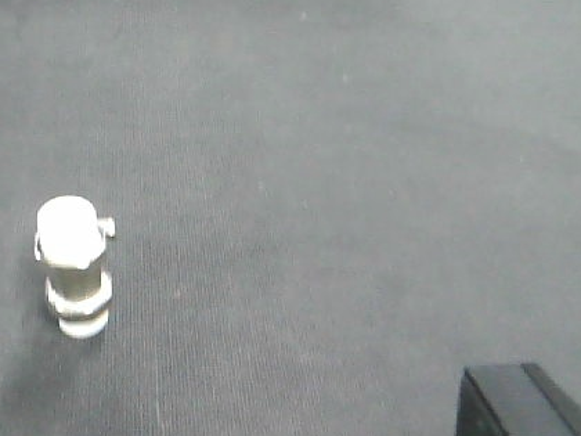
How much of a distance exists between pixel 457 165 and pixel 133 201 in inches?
10.94

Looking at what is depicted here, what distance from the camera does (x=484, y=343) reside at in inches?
18.69

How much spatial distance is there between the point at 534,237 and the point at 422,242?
91 mm

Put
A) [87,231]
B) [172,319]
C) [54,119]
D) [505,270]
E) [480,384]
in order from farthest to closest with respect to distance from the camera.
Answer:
[54,119] > [505,270] > [172,319] > [87,231] > [480,384]

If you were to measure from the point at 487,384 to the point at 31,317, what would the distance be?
0.380 metres

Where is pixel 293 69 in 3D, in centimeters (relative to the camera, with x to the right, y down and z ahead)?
(0.3, -14.4, 67.2)

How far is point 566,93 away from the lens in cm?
70.9

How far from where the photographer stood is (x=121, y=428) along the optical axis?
15.38 inches

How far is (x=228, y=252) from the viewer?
49.6 cm

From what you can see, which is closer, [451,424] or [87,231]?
[87,231]

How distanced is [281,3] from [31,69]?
28.8cm

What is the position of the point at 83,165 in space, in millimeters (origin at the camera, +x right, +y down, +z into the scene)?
(-166, -42, 538)

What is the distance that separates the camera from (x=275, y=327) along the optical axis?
1.496 ft

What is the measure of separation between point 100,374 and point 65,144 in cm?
22.2

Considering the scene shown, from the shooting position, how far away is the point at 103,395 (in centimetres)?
40.3

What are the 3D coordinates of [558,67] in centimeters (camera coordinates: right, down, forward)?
(27.3, -15.5, 74.4)

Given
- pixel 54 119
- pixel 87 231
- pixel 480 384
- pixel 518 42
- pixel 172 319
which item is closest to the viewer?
pixel 480 384

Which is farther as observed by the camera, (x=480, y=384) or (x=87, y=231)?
(x=87, y=231)

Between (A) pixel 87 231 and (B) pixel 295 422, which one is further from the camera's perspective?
(B) pixel 295 422

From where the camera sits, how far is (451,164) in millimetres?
606

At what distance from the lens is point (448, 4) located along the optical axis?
0.808 metres

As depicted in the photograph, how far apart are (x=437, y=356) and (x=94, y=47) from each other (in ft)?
1.410

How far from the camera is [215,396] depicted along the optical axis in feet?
1.358
